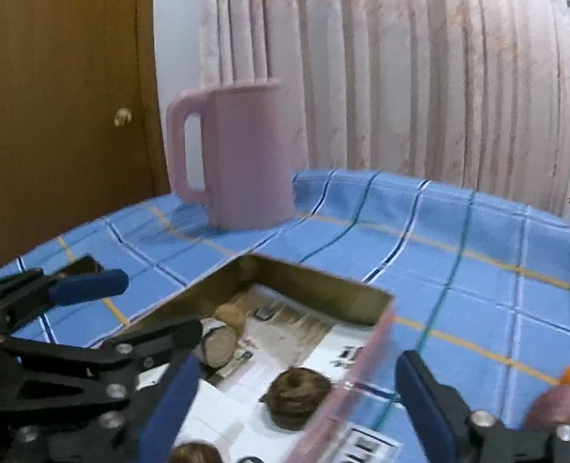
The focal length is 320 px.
The distance between the lens and pixel (481, 389) is 0.174 meters.
The distance between the lens and the wooden door located at (61, 99) is 0.792 meters.
The distance between the lens and pixel (399, 453) is 0.142 meters.
